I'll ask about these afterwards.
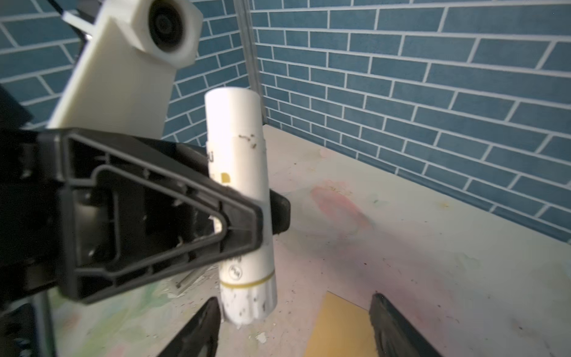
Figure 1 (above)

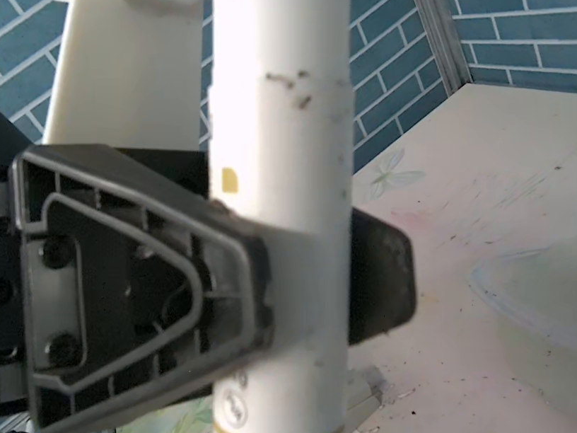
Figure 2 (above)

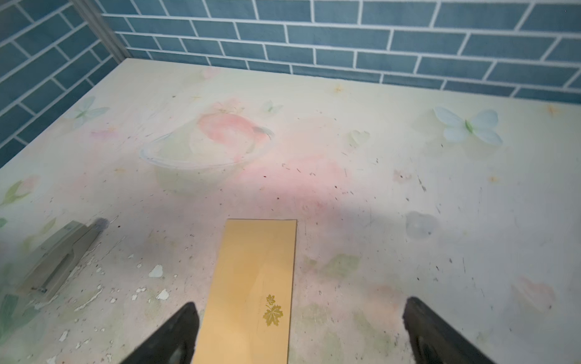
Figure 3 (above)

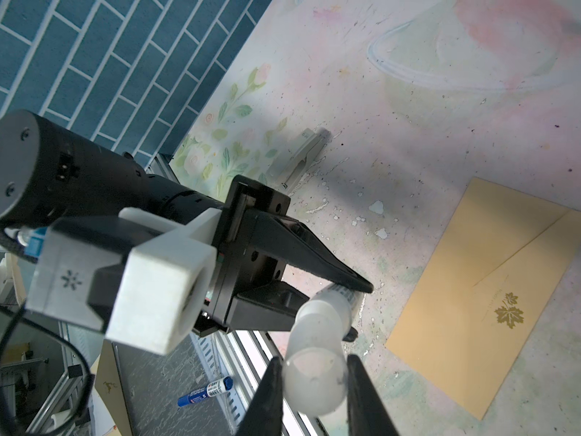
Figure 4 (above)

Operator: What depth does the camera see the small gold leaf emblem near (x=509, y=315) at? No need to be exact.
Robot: 23 cm
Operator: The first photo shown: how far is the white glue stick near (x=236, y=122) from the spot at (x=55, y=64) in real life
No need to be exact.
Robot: 62 cm
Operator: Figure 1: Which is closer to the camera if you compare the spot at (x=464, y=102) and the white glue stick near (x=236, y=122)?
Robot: the white glue stick near (x=236, y=122)
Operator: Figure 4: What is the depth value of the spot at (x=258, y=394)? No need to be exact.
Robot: 7 cm
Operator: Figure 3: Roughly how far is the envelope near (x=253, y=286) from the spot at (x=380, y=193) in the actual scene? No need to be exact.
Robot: 22 cm
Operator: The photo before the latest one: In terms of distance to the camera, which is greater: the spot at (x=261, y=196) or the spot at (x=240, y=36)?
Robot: the spot at (x=240, y=36)
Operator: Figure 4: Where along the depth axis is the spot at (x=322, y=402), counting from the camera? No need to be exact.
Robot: 8 cm
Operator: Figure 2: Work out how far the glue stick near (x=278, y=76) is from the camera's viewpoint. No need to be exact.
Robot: 7 cm
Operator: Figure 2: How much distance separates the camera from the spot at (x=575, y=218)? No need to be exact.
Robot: 48 cm
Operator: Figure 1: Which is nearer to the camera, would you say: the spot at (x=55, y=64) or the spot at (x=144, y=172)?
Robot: the spot at (x=144, y=172)
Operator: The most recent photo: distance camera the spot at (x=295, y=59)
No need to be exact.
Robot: 49 cm
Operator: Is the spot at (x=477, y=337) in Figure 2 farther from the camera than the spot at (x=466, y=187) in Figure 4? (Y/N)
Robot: Y
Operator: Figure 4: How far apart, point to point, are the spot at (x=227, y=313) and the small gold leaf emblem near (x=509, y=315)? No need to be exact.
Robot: 28 cm
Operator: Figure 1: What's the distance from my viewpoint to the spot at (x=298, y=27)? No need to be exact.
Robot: 59 cm
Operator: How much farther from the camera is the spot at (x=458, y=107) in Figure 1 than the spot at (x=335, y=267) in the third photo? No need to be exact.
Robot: 14 cm
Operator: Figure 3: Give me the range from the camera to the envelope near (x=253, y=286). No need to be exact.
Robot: 28 cm
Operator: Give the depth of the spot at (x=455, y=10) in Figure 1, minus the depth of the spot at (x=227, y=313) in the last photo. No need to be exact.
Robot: 21 cm
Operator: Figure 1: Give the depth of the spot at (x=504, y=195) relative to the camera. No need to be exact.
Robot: 42 cm
